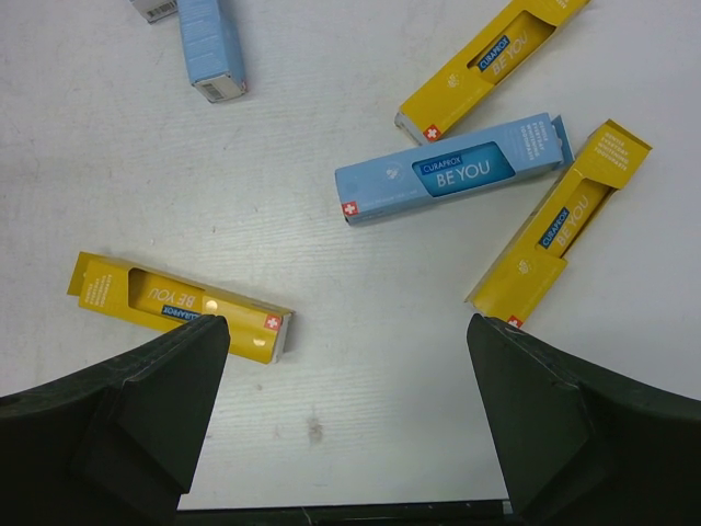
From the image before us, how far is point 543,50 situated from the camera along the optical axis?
337mm

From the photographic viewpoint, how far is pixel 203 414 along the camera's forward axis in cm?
13.0

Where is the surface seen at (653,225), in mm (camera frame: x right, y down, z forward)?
(230, -27, 321)

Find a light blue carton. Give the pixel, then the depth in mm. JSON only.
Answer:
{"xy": [455, 170], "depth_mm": 313}

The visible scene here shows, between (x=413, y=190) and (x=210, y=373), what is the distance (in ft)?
0.692

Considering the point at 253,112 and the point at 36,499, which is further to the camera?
the point at 253,112

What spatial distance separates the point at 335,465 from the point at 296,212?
0.656 feet

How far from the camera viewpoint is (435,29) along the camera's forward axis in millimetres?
347

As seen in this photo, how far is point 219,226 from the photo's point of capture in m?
0.352

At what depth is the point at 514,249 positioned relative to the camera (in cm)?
29.6

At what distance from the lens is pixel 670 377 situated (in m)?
0.313

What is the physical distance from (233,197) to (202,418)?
250 millimetres

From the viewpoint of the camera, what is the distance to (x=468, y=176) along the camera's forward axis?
1.033 ft

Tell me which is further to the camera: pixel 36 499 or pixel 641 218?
pixel 641 218

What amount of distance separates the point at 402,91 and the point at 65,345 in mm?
349

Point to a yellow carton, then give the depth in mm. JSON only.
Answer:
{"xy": [181, 307], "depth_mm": 323}

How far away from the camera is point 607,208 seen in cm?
32.5

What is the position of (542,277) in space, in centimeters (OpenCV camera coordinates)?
(13.2, 1.1, 29.2)
